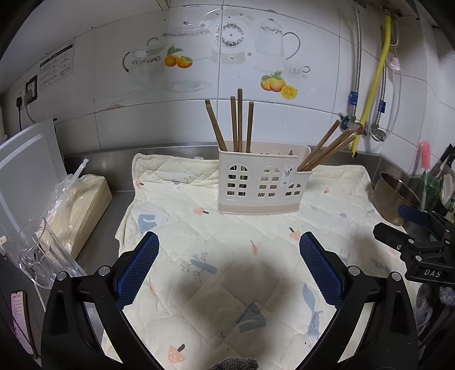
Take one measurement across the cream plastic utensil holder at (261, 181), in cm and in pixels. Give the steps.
Actual size: about 15.5 cm
Edges: (264, 214), (265, 142)
Apparent size = sqrt((265 - 264)^2 + (214 - 142)^2) = 72 px
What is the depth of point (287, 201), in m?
0.373
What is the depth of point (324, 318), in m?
0.175
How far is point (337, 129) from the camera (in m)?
0.448
